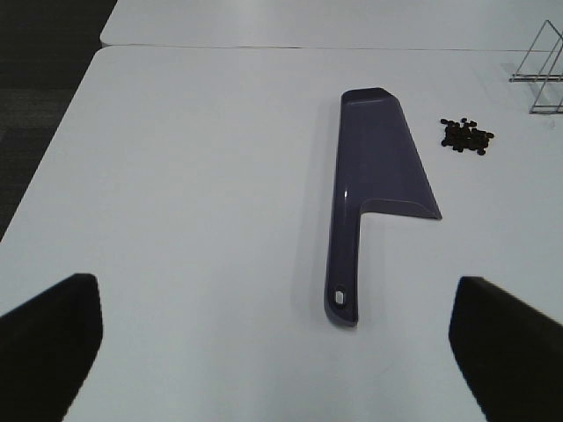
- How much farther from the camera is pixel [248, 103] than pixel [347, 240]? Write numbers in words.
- Sixteen centimetres
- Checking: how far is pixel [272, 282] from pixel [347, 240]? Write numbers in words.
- Nine centimetres
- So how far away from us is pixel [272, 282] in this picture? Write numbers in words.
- Forty-one centimetres
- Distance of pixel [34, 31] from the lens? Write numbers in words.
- Two hundred eight centimetres
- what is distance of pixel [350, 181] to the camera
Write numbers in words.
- Fifty centimetres
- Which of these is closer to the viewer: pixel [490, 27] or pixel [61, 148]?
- Pixel [61, 148]
